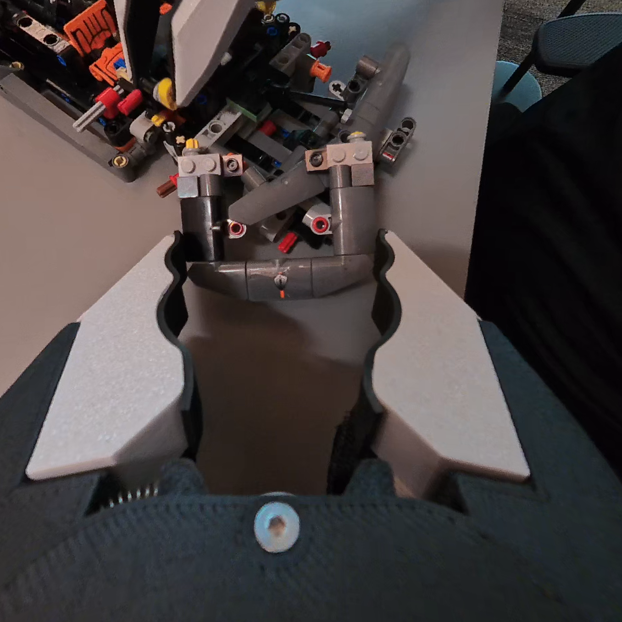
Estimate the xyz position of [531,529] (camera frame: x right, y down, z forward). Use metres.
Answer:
(0.031, 0.030, 0.059)

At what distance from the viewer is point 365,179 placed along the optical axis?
0.132m

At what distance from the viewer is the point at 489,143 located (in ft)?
0.955

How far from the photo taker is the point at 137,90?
0.140m

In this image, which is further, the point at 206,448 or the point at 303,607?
the point at 206,448

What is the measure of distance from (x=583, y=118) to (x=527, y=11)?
59.50 inches

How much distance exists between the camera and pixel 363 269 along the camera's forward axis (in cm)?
13.4

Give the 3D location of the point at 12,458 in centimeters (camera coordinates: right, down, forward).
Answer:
(-4.9, 2.4, 6.0)

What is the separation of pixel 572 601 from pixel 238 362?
0.393 ft

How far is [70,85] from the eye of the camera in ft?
0.508

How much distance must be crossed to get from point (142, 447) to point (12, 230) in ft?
0.488

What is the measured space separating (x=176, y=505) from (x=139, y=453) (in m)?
0.016

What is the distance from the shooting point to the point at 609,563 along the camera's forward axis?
0.057m

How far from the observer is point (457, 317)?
0.095m

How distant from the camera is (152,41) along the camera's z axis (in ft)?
0.412

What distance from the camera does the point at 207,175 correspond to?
13.0cm

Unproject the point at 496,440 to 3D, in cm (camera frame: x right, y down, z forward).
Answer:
(3.1, 2.1, 6.9)

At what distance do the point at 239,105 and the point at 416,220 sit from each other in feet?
0.319

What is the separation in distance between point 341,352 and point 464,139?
130mm

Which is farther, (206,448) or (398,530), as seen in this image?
(206,448)
